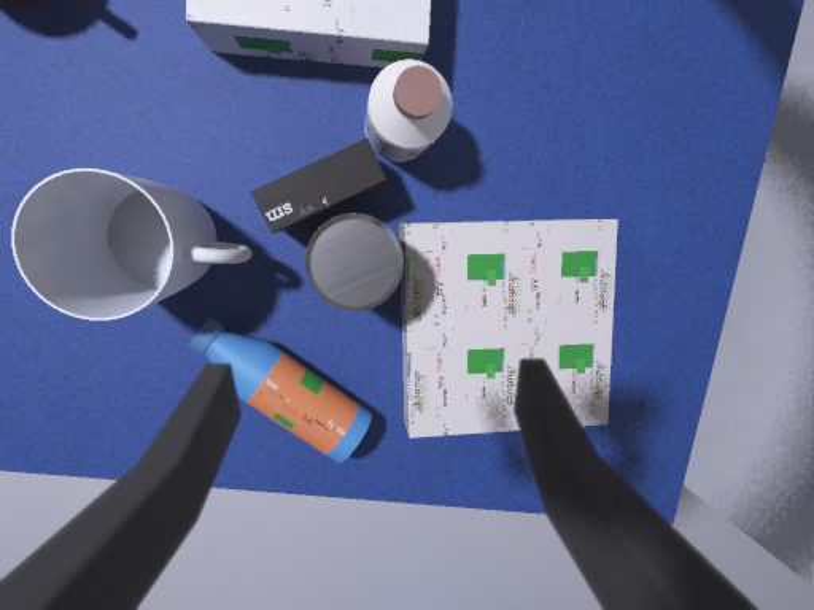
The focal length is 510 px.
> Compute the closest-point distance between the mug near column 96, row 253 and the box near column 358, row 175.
Approx. 22 mm.
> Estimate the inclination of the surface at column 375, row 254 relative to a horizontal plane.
Approx. 0°.
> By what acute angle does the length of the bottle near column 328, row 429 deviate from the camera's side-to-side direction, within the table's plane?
Approx. 38°.
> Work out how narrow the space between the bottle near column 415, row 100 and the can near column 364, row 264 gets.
Approx. 54 mm.
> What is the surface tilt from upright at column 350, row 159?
Approx. 90°.
